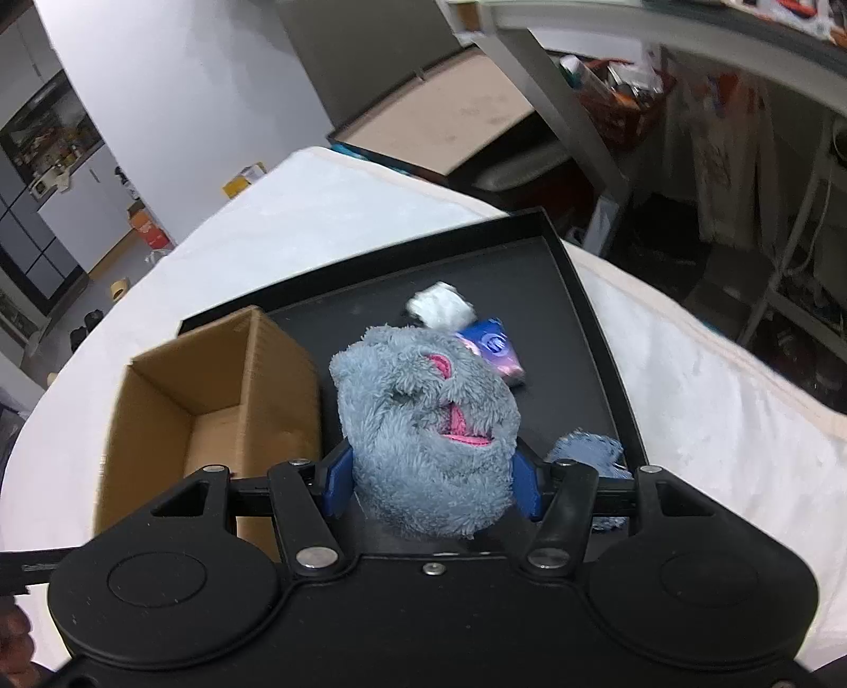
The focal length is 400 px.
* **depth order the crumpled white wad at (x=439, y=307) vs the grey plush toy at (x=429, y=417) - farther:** the crumpled white wad
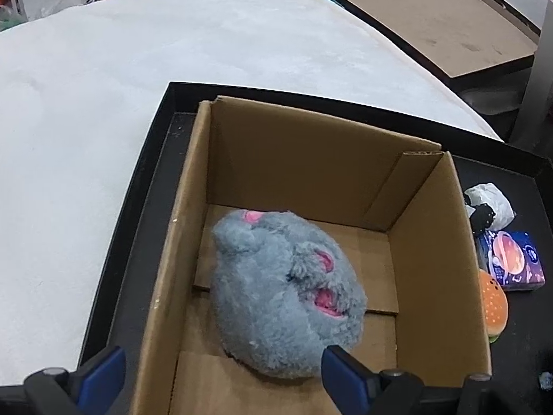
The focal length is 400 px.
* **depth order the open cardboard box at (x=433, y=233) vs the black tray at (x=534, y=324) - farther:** the black tray
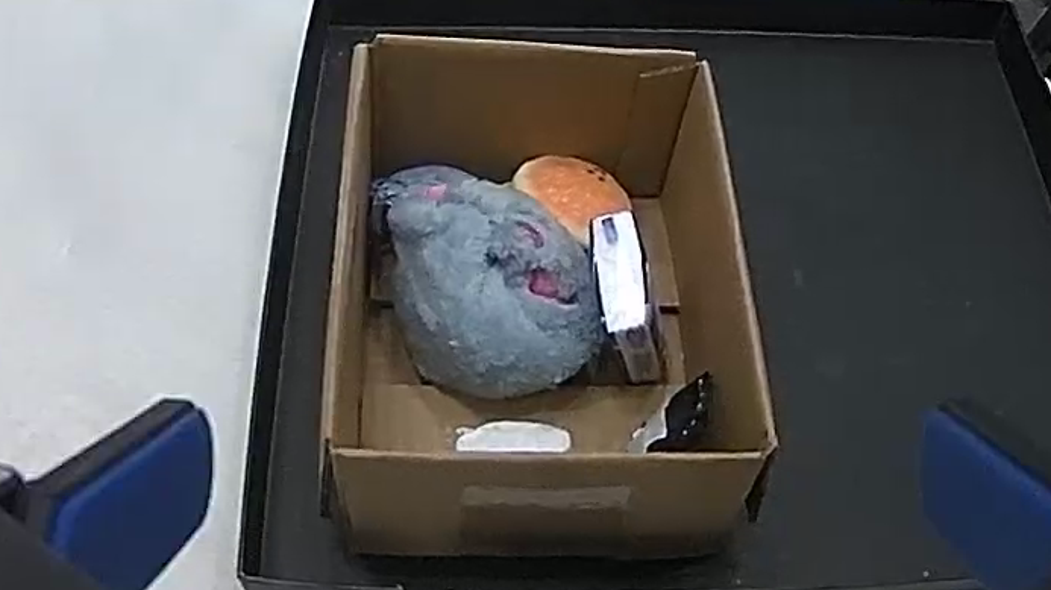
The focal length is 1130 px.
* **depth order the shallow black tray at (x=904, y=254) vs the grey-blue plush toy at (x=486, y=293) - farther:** the shallow black tray
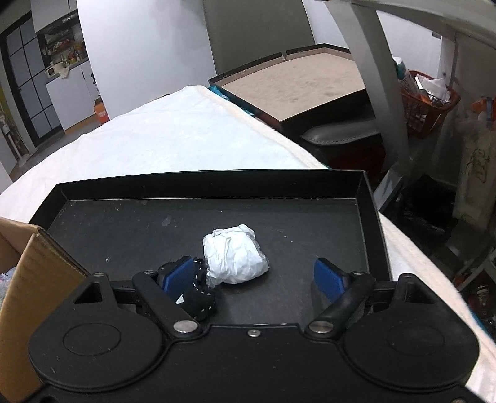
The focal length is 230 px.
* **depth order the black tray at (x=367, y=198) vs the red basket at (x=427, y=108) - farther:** the red basket
